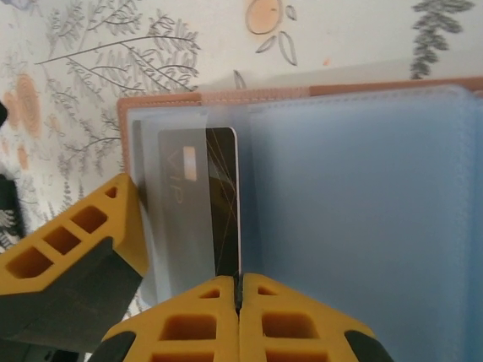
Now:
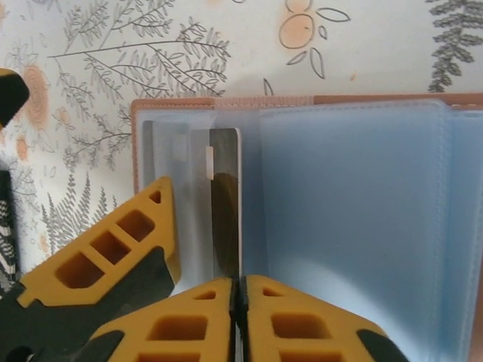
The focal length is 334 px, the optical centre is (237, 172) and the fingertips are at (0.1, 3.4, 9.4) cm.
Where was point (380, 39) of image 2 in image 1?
[353, 14]
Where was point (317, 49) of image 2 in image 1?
[286, 32]
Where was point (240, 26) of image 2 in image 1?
[206, 14]
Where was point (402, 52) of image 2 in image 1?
[378, 28]
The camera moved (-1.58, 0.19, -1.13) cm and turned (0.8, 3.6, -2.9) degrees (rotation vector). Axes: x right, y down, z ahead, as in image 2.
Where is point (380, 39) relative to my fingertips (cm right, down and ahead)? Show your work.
Match in image 1: (353, 14)
Lens distortion: small
Corrected for the turn = (353, 14) rotated by (-0.8, -3.6, 2.9) degrees = (337, 28)
Parallax in x = 337 - 380 = -43 px
Pixels from centre = 337 - 237 = 100 px
Depth = (focal length · move right - pixels from centre · move ahead) / parallax = (334 · (-1.58) - 100 · (-1.13)) / (-43) = (-527.72 - (-113)) / (-43) = -414.72 / (-43) = 9.6 cm
Right of the camera = (x - centre x) · depth / focal length = (380 - 237) · 9.6 / 334 = 4.1 cm
Down from the camera = (y - centre y) · depth / focal length = (39 - 172) · 9.6 / 334 = -3.8 cm
Offset = (right, down, depth) - fingertips = (4.1, -3.8, 9.6) - (0.1, 3.4, 9.4) = (4.0, -7.2, 0.2) cm
Between the fingers? no
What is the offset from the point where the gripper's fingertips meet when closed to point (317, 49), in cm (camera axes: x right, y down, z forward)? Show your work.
Match in image 1: (286, 32)
Lens distortion: small
Corrected for the turn = (286, 32) rotated by (-0.8, -3.6, 2.9) degrees = (271, 41)
Parallax in x = 271 - 317 = -46 px
Pixels from centre = 271 - 237 = 34 px
Depth = (focal length · move right - pixels from centre · move ahead) / parallax = (334 · (-1.58) - 34 · (-1.13)) / (-46) = (-527.72 - (-38.42)) / (-46) = -489.3 / (-46) = 10.6 cm
Right of the camera = (x - centre x) · depth / focal length = (317 - 237) · 10.6 / 334 = 2.5 cm
Down from the camera = (y - centre y) · depth / focal length = (49 - 172) · 10.6 / 334 = -3.9 cm
Offset = (right, down, depth) - fingertips = (2.5, -3.9, 10.6) - (0.1, 3.4, 9.4) = (2.4, -7.3, 1.2) cm
Between the fingers? no
